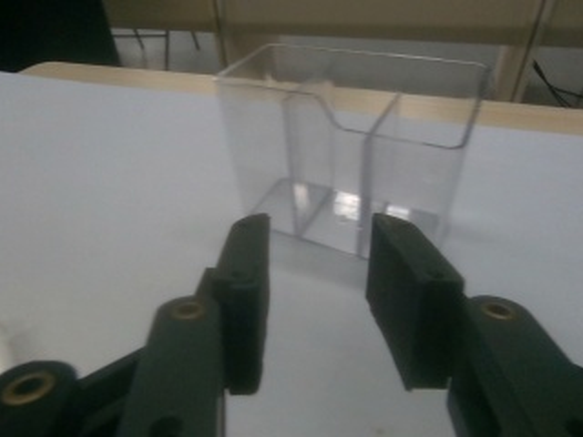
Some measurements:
Input: i need the depth for the spot at (310, 33)
(in m) Leave out the unit.
Output: 1.629
Input: Of the spot at (443, 39) and the spot at (99, 117), which lies nearer to the camera?
Output: spot at (99, 117)
Input: Camera distance of the spot at (70, 264)? (in m) Leave out the unit.
Output: 0.259
Input: Which object, the spot at (122, 297) or the spot at (146, 146), has more distance to the camera?
Output: spot at (146, 146)
Input: Depth to the spot at (197, 46), please. (in m) Leave out the unit.
Output: 2.492
Input: How far is the spot at (146, 146) away from the spot at (122, 297)? (in m) Leave out the unit.
Output: 0.182
